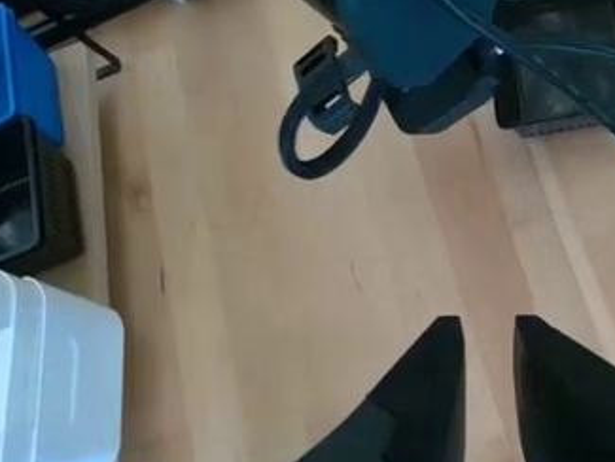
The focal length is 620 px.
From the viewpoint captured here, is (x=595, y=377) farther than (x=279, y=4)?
No

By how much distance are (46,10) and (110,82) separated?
0.278ft

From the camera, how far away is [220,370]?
1.626 feet

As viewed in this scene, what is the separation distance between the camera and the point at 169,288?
539mm

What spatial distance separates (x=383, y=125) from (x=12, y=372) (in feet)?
0.99

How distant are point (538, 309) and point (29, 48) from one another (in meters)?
0.46

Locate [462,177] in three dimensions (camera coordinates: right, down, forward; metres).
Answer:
(0.117, -0.041, 0.452)

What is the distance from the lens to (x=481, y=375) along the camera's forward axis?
40.4cm

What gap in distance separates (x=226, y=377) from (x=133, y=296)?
0.387ft

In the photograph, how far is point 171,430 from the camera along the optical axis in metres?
0.50

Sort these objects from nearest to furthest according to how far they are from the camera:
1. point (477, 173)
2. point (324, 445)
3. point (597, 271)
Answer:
point (324, 445)
point (597, 271)
point (477, 173)

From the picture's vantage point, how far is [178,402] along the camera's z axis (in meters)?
0.50

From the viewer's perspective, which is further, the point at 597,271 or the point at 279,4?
the point at 279,4

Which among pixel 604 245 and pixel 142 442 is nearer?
pixel 604 245

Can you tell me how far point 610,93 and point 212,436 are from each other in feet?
1.28

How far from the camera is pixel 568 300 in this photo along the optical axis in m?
0.39

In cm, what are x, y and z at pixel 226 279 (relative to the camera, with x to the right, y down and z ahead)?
(-6.3, 3.9, 51.8)

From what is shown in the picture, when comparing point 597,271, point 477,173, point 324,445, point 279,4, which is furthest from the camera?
point 279,4

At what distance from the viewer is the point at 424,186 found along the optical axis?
0.46 meters

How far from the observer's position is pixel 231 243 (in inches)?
20.67

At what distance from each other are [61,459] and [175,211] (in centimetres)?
22.1

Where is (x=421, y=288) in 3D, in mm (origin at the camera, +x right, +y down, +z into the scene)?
(83, 42, 441)

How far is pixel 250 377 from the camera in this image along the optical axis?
0.48 metres
